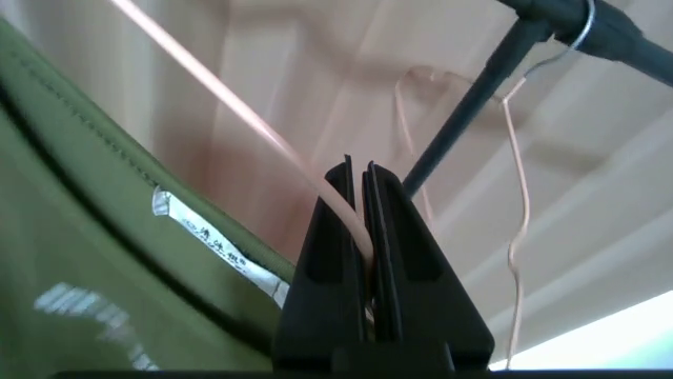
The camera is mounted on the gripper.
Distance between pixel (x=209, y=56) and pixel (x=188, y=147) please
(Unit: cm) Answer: 18.9 cm
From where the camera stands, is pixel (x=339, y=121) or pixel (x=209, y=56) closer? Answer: pixel (x=209, y=56)
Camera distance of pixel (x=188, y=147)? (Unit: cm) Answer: 61.1 cm
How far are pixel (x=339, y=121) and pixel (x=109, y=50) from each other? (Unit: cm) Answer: 35.3 cm
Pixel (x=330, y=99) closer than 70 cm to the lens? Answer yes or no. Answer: yes
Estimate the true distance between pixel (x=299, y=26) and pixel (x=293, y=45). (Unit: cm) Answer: 2.9 cm
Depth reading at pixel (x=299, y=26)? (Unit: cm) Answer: 46.6 cm
